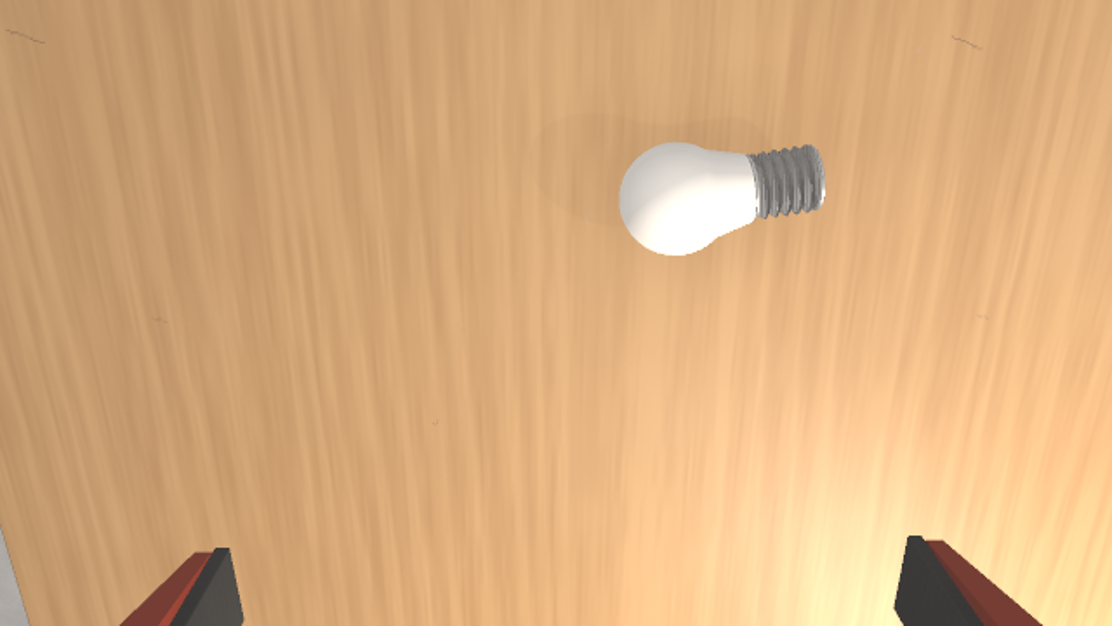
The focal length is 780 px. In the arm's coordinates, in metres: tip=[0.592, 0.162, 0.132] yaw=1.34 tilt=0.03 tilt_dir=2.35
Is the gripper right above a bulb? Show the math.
Bulb: pixel (713, 192)
Spot straight below the gripper: (545, 205)
Error right in the image ≈ 0.060 m
Error up in the image ≈ 0.013 m
Image right, in the arm's axes = (cos(yaw), sin(yaw)) = (cos(1.34), sin(1.34)) = (0.229, 0.973)
Image up, in the arm's axes = (-sin(yaw), cos(yaw)) = (-0.973, 0.229)
Move = error right × image right + error up × image up = 0.060 × (0.229, 0.973) + 0.013 × (-0.973, 0.229) = (0.001, 0.061) m
Target = tip + move = (0.592, 0.162) + (0.001, 0.061) = (0.593, 0.223) m
Length of the move = √(0.001² + 0.061²) = 0.061 m
Lined up (within 0.02 m)? 0.061 ≥ 0.02, so no
